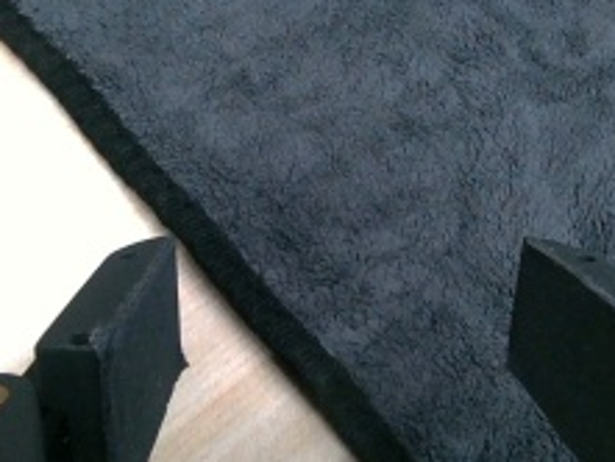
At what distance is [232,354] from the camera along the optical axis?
5.22 inches

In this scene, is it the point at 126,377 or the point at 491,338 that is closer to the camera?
the point at 126,377

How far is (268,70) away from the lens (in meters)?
0.175

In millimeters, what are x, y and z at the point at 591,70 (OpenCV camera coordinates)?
(93, -52, 199)

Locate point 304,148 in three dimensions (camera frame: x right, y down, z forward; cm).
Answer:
(-0.1, -2.2, 16.4)

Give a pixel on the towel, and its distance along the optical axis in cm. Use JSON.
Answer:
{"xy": [471, 115], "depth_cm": 18.0}

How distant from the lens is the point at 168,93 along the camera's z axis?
0.541 feet

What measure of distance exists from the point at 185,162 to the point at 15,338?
58 mm

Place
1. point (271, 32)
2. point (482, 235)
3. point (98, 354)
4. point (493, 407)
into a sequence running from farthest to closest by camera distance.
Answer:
point (271, 32) > point (482, 235) > point (493, 407) > point (98, 354)

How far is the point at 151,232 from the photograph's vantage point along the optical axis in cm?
14.4

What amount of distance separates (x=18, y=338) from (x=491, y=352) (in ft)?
0.348

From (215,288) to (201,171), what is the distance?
0.033 m

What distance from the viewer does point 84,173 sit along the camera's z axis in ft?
0.486

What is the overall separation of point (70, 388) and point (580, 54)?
0.195 m

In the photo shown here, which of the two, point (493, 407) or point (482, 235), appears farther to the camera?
point (482, 235)

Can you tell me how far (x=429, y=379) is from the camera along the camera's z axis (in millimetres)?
137

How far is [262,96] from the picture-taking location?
17.0cm

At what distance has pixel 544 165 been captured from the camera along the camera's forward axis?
0.175 meters
